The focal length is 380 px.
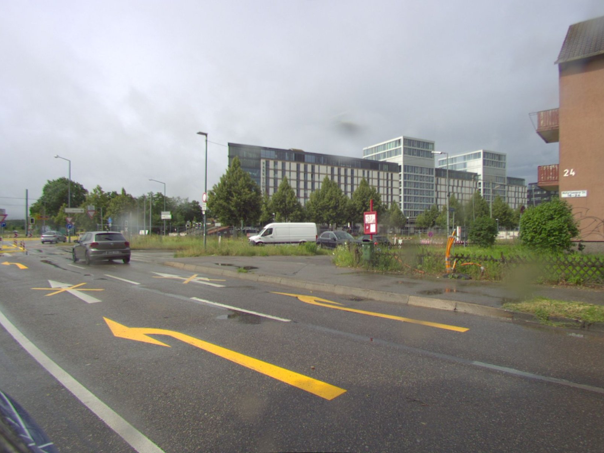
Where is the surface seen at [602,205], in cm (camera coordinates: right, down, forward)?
(1360, -90, 1667)

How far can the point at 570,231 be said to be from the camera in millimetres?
14790

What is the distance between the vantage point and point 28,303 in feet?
26.7

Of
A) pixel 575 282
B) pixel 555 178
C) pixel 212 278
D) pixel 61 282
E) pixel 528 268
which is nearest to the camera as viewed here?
pixel 575 282

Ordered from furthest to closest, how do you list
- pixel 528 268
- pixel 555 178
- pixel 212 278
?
pixel 555 178
pixel 212 278
pixel 528 268

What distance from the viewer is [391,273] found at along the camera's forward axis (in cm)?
1222

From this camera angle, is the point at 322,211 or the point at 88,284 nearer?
the point at 88,284

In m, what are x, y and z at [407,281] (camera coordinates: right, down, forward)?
(3.36, 1.70, 11.95)

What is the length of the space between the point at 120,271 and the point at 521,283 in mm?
13426

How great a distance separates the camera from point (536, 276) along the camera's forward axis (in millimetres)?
9524

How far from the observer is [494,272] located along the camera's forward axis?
1004 centimetres

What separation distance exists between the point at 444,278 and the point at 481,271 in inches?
40.9

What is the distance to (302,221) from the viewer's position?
76628 mm

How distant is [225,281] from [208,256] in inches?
417

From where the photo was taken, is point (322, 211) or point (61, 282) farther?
point (322, 211)

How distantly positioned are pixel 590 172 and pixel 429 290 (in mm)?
11696

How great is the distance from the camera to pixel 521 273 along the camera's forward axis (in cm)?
991

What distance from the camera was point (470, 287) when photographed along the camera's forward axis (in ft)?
34.6

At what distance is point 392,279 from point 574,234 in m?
8.53

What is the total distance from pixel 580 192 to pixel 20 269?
82.6 feet

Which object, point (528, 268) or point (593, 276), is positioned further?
point (528, 268)

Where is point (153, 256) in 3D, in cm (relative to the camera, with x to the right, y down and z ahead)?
(-1255, 244, 3217)

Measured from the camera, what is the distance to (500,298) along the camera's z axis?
1006 centimetres
